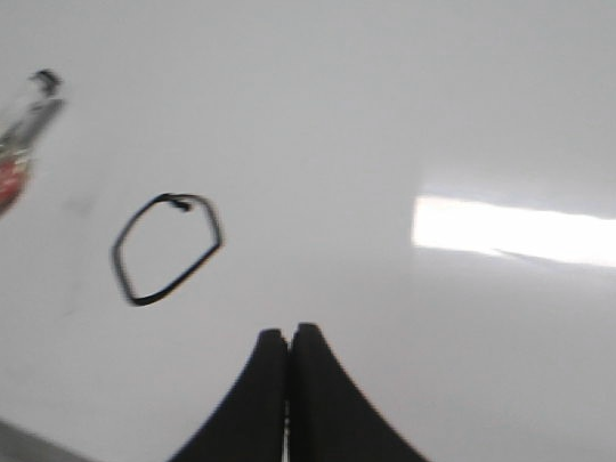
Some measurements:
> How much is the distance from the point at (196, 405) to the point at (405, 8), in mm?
approx 226 millimeters
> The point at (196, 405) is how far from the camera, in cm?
Approximately 24 centimeters.
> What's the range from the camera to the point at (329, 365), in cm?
Somewhere near 10 centimeters.
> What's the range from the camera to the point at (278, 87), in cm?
The point at (278, 87) sits about 30 centimeters away.
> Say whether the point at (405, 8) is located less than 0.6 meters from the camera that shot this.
Yep.
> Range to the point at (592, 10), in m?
It's about 0.27 meters away.
